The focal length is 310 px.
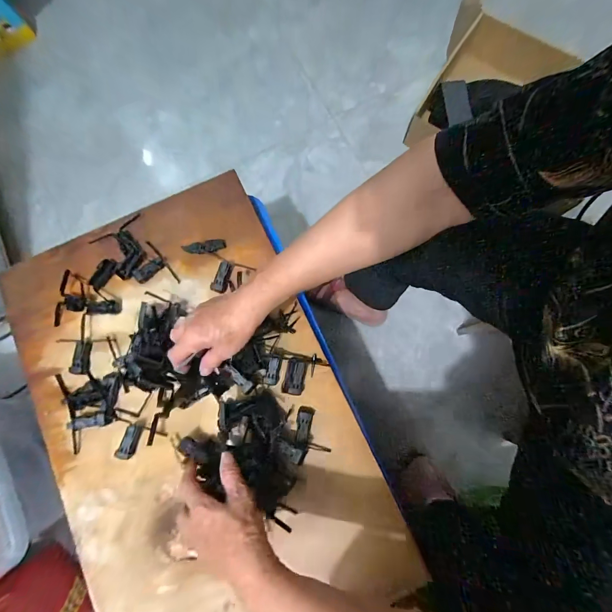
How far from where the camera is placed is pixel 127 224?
1.593ft

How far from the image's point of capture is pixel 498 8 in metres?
0.853

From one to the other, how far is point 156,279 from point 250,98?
25.23 inches

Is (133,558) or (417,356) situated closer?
(133,558)

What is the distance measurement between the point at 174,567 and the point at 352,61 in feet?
5.194

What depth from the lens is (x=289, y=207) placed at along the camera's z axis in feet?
2.766

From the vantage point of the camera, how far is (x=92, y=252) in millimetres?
480

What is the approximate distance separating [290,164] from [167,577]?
880 millimetres

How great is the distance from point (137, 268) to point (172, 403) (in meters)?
0.203

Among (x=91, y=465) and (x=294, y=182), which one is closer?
(x=91, y=465)

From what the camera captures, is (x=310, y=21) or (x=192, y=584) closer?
(x=192, y=584)

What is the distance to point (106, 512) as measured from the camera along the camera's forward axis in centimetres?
42.4

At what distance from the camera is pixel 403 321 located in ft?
2.506

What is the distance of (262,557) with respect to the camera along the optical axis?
0.282m

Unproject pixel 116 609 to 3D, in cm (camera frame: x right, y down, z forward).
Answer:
(-23.1, 37.2, 39.9)

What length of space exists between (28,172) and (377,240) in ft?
3.152

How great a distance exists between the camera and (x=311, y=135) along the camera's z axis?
0.905 meters

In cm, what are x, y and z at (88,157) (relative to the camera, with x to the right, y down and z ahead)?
(-58.4, -40.2, 85.5)

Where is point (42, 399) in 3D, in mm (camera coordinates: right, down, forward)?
(-366, 129, 453)

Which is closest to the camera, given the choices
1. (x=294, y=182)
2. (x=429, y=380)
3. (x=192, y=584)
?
(x=192, y=584)

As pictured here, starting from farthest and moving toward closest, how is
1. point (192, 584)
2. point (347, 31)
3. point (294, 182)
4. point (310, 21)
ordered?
1. point (347, 31)
2. point (310, 21)
3. point (294, 182)
4. point (192, 584)

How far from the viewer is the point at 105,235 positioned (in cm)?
48.4

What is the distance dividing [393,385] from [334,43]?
47.85 inches
